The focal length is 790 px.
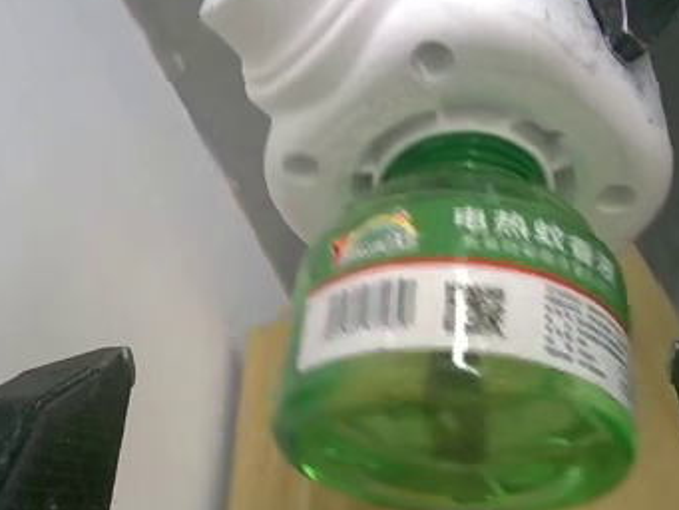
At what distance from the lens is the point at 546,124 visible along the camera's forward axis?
4.23 inches

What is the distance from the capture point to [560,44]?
3.92 inches

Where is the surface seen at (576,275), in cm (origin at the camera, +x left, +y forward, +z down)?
(-2.7, 9.0, 0.2)

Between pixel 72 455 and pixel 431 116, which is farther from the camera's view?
pixel 431 116

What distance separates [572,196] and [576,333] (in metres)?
0.035

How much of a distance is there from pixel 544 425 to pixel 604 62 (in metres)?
0.047

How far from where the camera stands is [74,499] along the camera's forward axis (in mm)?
77

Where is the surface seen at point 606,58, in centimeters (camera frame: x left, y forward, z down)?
(-3.4, 10.3, -2.5)

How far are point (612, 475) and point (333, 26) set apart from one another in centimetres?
6.7

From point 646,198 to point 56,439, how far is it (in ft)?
0.285

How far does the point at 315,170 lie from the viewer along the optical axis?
11.8 centimetres

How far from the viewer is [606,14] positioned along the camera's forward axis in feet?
0.339

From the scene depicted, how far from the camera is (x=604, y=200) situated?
0.388 ft

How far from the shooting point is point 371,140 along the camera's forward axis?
0.113 metres

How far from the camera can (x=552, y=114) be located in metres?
0.106

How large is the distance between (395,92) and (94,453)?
0.059 m

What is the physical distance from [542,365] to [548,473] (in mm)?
19

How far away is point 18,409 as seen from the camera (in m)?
0.075

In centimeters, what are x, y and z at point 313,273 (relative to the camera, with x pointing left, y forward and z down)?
(0.3, 9.9, 0.2)
